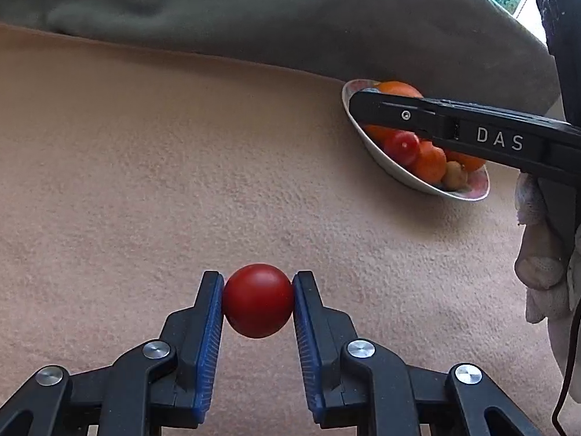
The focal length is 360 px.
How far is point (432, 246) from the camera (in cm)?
25.2
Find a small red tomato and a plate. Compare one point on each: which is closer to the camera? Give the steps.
Small red tomato: pixel (257, 302), depth ≈ 10.7 cm
Plate: pixel (479, 182), depth ≈ 30.7 cm
Compare the depths: 10.7 < 30.7
Answer: small red tomato
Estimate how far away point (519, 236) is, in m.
0.311
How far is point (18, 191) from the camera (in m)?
0.170
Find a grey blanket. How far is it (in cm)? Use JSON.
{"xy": [366, 4], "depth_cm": 29.8}
